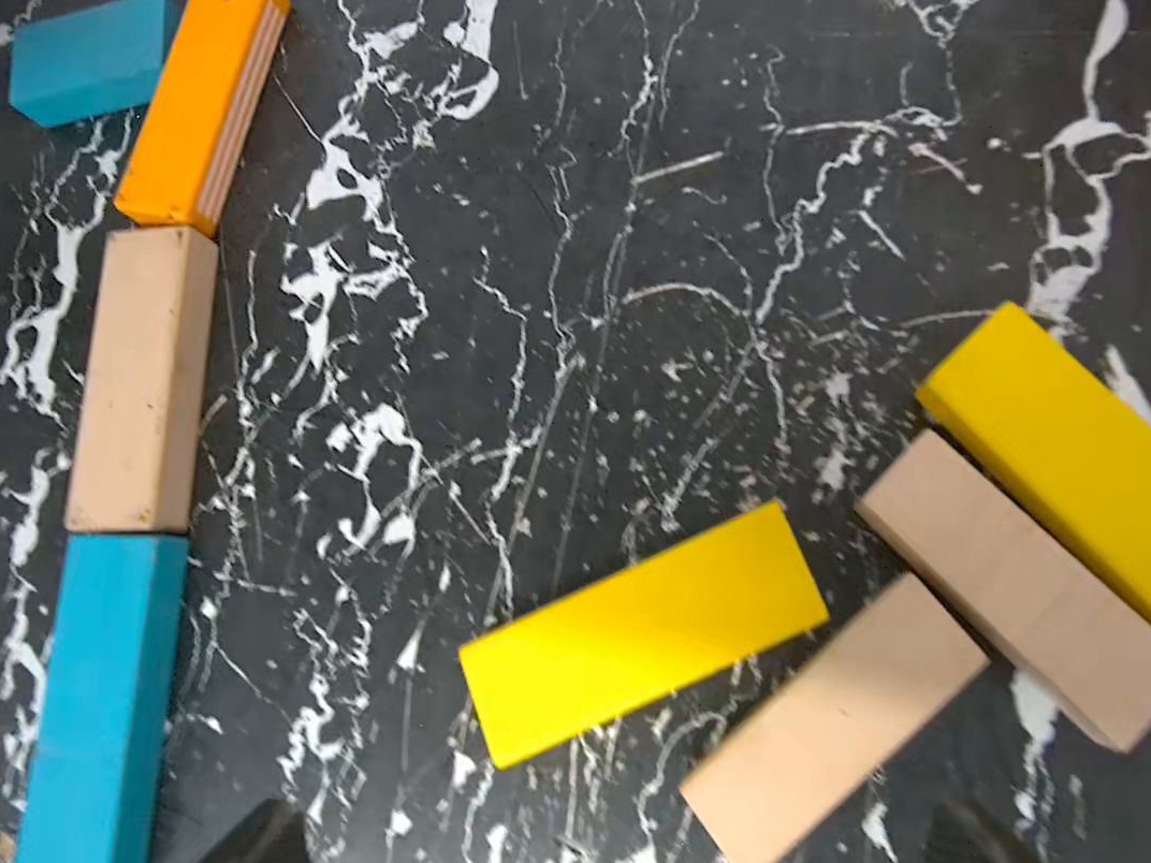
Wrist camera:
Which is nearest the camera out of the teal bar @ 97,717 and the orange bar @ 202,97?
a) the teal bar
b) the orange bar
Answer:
a) the teal bar
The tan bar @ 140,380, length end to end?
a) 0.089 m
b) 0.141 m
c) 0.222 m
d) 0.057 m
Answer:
a) 0.089 m
